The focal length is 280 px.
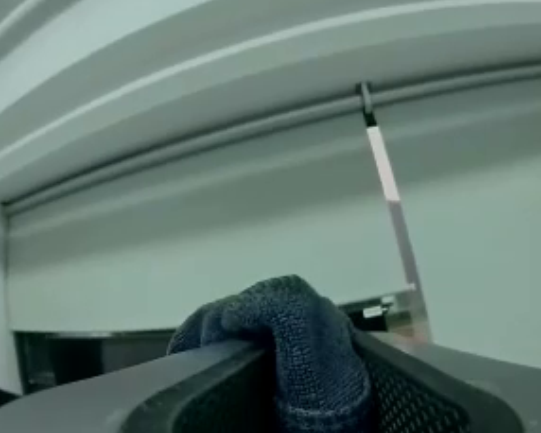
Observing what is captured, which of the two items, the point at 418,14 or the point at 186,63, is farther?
the point at 186,63

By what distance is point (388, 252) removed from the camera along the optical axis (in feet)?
2.441

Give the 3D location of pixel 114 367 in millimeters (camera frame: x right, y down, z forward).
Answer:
(-267, 255, 438)

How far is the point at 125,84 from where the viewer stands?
0.897 m

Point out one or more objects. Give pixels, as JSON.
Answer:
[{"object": "dark cloth", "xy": [299, 375]}]

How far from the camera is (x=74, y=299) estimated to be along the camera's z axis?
104.5cm

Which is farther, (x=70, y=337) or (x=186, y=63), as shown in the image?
(x=186, y=63)

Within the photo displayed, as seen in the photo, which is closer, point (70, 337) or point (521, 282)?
point (70, 337)

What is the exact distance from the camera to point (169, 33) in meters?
0.769

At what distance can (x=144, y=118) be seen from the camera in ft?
2.764

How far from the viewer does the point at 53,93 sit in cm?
90.9

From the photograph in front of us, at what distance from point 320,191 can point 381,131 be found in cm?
26.6

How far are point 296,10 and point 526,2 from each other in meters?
0.715

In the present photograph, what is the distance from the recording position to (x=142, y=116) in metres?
0.831

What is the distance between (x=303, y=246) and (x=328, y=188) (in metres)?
0.187

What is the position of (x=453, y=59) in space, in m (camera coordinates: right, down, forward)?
(0.547, -0.480, 0.688)

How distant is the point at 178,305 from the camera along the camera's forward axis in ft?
2.960

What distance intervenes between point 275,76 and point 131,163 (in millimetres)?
627
